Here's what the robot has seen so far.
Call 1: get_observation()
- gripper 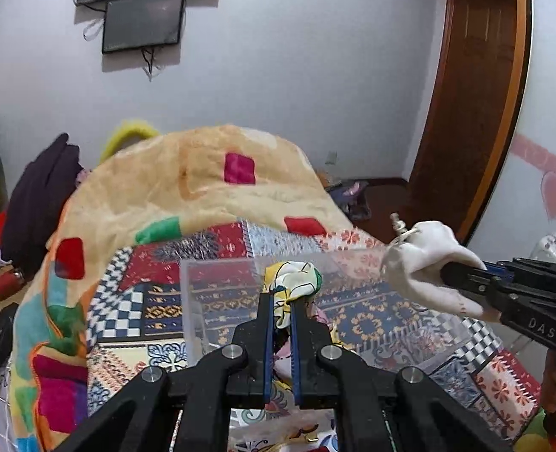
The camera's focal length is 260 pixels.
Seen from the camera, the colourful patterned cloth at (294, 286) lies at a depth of 130 mm.
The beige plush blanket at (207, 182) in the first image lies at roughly 611 mm from the camera.
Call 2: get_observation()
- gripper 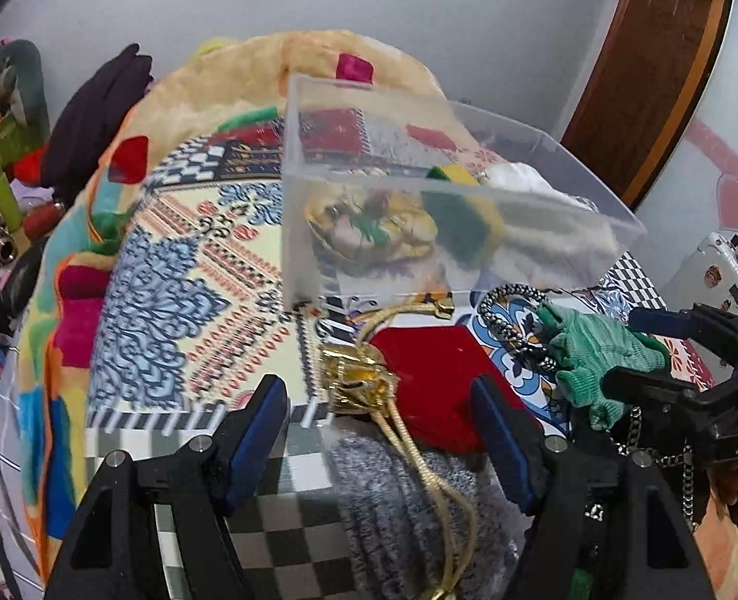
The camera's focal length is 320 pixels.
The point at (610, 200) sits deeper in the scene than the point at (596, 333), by 53 mm.
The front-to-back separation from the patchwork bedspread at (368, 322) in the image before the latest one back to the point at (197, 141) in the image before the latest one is 343 mm.
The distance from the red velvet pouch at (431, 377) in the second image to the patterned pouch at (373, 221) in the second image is 69 mm.
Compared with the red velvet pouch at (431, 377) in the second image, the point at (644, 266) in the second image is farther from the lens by 781 mm.
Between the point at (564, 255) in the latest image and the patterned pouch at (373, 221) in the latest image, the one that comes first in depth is the patterned pouch at (373, 221) in the latest image.
